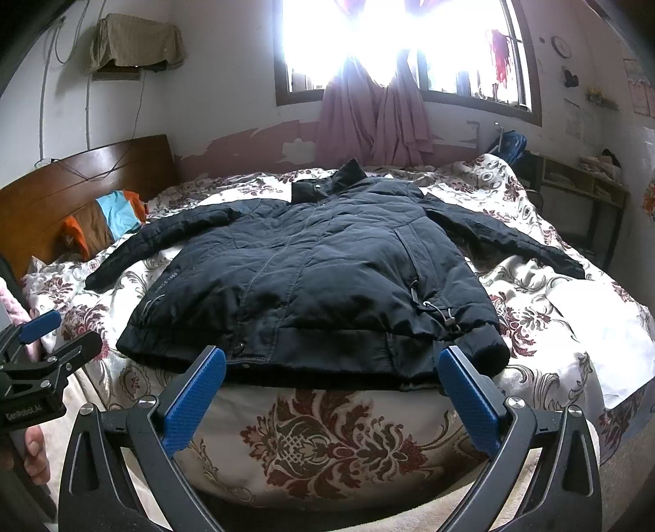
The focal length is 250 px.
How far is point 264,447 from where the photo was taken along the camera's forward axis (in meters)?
0.216

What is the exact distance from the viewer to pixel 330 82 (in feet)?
3.907

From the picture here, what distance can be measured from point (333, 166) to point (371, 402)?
4.832 feet

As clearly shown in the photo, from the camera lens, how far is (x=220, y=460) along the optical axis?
0.697ft

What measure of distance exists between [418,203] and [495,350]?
1.455 ft

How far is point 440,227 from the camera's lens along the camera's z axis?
0.462m

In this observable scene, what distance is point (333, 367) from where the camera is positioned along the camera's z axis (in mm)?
202

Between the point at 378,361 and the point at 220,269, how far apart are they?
0.779 ft

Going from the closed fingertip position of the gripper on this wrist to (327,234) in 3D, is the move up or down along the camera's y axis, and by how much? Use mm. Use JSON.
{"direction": "up", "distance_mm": 102}

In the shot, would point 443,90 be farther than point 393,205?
Yes

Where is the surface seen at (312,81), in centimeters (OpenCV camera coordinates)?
(-13.4, -123.6, 126.8)

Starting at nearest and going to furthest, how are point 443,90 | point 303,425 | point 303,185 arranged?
1. point 303,425
2. point 303,185
3. point 443,90

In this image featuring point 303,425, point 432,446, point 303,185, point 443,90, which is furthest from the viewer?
point 443,90

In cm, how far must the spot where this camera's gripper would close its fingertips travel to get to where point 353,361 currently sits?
8.7

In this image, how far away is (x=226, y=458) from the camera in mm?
213

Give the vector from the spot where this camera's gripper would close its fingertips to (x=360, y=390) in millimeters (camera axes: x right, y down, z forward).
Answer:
(24, 72, 85)

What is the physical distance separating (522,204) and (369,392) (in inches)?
40.51

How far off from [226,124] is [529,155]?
1.887 m

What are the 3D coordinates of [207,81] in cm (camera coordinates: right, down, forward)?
(-89.1, -135.9, 121.5)

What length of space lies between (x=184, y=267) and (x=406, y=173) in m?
1.102

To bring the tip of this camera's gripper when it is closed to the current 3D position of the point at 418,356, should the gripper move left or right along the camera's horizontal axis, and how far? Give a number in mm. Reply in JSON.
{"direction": "right", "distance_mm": 76}

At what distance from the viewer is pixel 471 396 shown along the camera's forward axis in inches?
2.91

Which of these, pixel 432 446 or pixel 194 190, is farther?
pixel 194 190

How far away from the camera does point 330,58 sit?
1.174 m

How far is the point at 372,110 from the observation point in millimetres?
1244

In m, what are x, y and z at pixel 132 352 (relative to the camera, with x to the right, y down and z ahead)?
(-0.274, 0.109, 0.248)

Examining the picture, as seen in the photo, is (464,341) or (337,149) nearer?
(464,341)
